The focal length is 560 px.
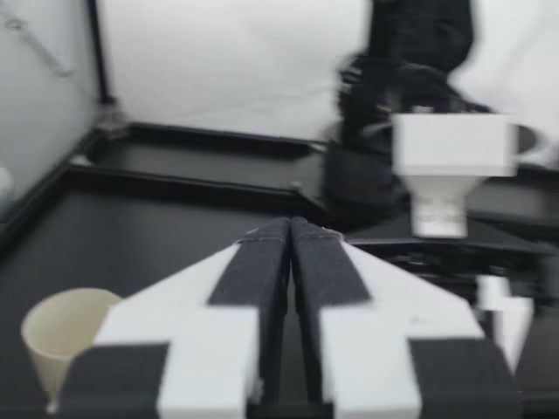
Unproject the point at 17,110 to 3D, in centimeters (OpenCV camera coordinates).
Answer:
(-32.7, -11.3, 65.1)

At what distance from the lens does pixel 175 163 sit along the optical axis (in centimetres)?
81.7

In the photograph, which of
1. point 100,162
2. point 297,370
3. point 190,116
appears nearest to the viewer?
point 297,370

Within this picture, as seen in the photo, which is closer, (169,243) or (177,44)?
(169,243)

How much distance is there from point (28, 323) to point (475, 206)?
578mm

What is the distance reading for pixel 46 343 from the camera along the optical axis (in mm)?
430

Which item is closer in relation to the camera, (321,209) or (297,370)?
(297,370)

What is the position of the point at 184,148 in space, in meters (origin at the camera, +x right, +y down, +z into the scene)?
(-0.173, -0.089, 0.861)

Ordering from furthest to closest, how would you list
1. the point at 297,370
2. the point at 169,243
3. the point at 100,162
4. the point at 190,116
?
the point at 190,116
the point at 100,162
the point at 169,243
the point at 297,370

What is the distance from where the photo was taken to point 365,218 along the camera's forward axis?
0.677m

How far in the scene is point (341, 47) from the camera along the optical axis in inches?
36.58

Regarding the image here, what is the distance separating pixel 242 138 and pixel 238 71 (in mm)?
134

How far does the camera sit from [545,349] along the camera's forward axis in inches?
21.25

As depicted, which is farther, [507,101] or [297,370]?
[507,101]

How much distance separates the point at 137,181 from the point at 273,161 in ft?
0.677

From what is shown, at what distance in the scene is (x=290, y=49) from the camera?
3.022ft

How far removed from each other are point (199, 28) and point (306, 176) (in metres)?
0.319

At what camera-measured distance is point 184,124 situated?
3.152 feet

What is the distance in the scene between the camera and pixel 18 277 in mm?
582

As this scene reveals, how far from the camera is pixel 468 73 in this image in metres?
0.879

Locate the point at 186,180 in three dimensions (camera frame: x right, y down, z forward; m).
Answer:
(-0.148, -0.035, 0.748)

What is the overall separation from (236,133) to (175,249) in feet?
0.986

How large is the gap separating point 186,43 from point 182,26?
0.027m
